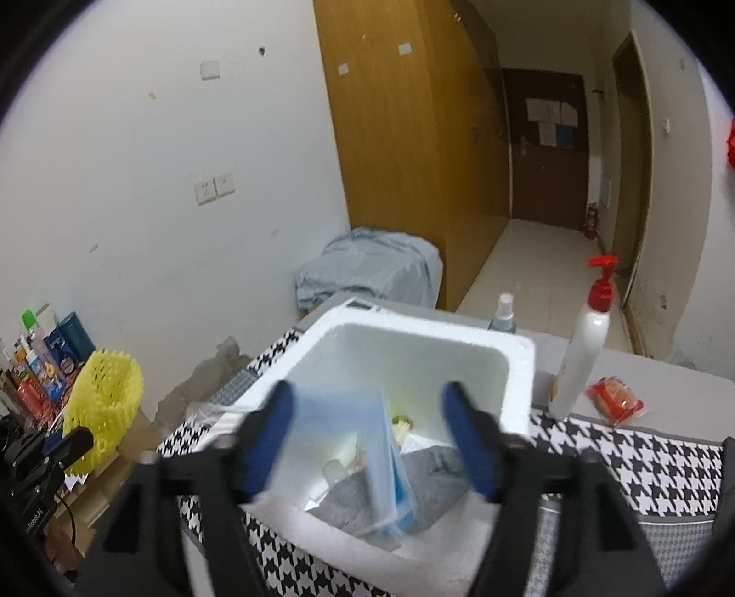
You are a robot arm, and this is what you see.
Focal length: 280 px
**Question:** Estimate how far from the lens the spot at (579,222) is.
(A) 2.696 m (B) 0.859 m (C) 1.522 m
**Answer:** A

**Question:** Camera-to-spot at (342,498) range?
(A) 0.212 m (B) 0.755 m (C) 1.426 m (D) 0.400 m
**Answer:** A

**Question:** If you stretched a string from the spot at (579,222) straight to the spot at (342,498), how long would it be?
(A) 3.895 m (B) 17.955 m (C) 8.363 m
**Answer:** A

